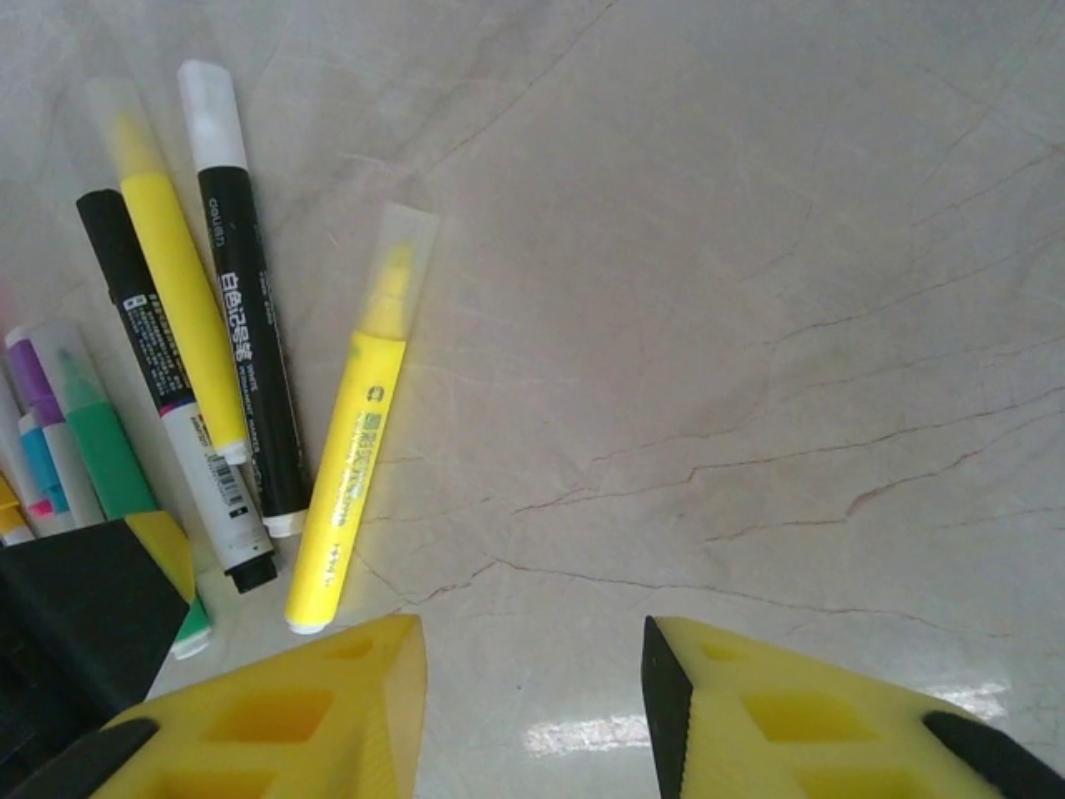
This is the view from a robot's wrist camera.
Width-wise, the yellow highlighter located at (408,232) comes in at 0.6 inches.
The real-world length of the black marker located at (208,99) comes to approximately 5.7 inches.
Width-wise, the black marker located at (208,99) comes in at 0.5 inches.
